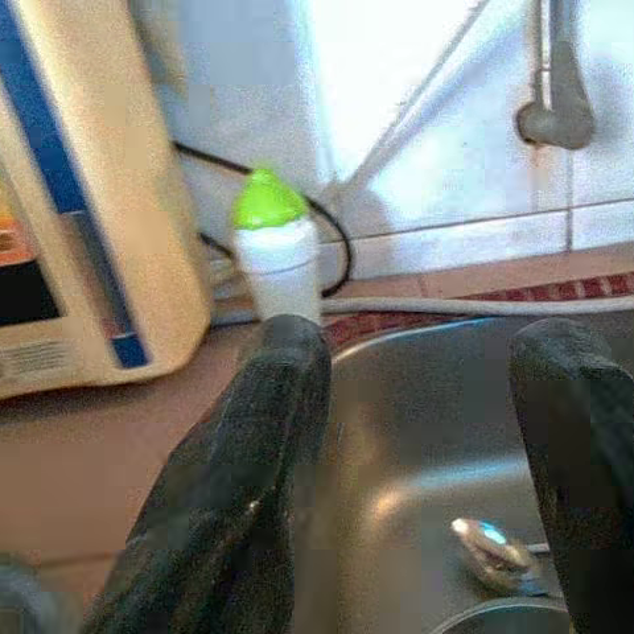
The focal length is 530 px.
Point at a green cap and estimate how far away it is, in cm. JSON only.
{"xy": [268, 204], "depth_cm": 32.0}
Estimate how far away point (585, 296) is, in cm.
38.1
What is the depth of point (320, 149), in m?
0.404
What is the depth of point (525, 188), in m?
0.429
